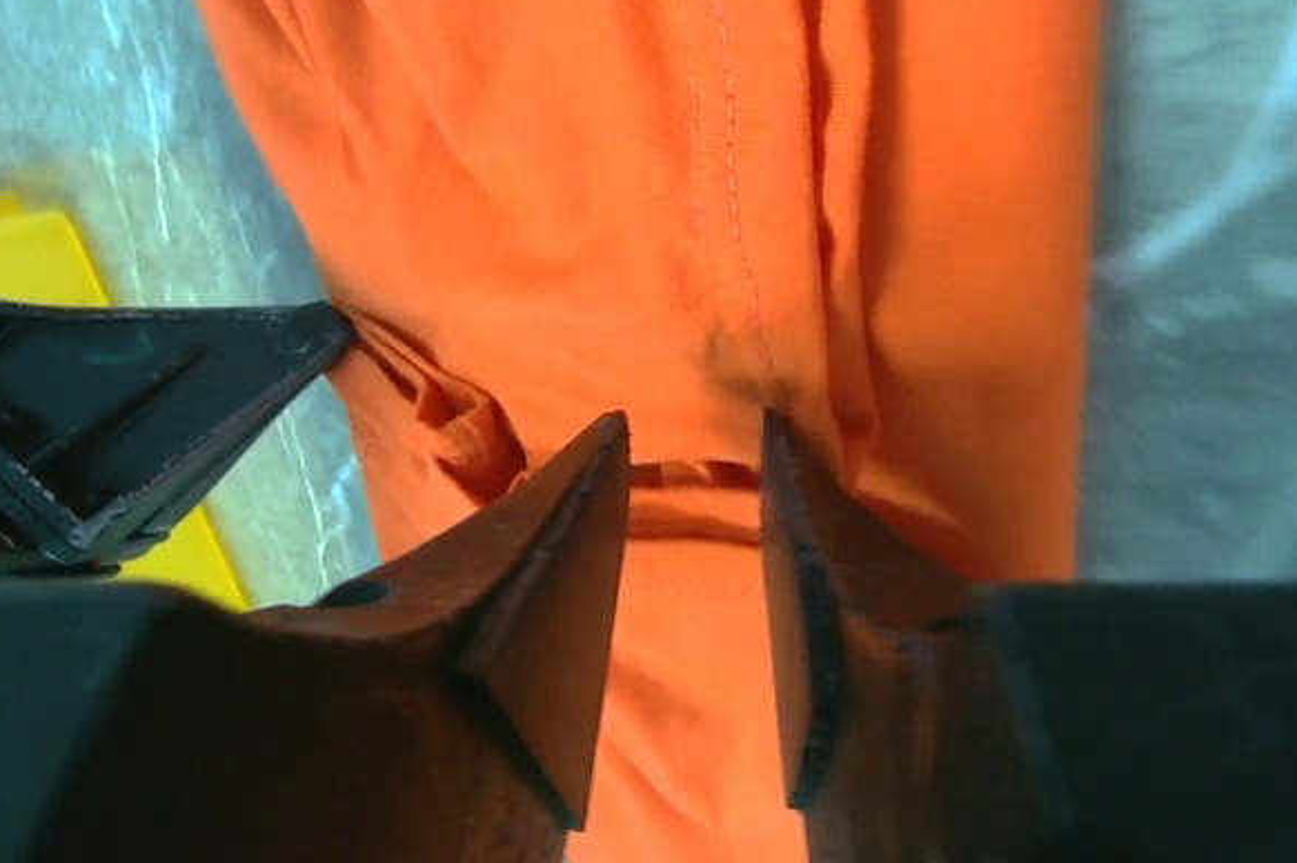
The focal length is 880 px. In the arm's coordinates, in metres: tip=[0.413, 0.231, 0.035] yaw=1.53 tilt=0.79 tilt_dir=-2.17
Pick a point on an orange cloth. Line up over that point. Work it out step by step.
Orange cloth: pixel (672, 107)
Going straight down, the gripper lands at: (716, 417)
Gap right in the picture ≈ -0.007 m
Gap up in the picture ≈ 0.054 m
Picture right, in the arm's axes = (cos(yaw), sin(yaw)) = (cos(1.53), sin(1.53)) = (0.041, 0.999)
Picture up, in the arm's axes = (-sin(yaw), cos(yaw)) = (-0.999, 0.041)
Move = gap right × picture right + gap up × picture up = -0.007 × (0.041, 0.999) + 0.054 × (-0.999, 0.041) = (-0.054, -0.005) m
New position = tip + move = (0.413, 0.231) + (-0.054, -0.005) = (0.359, 0.226) m
Distance to move = √((-0.054)² + (-0.005)²) = 0.054 m
Lined up before the move (within 0.02 m)? 0.054 ≥ 0.02, so no
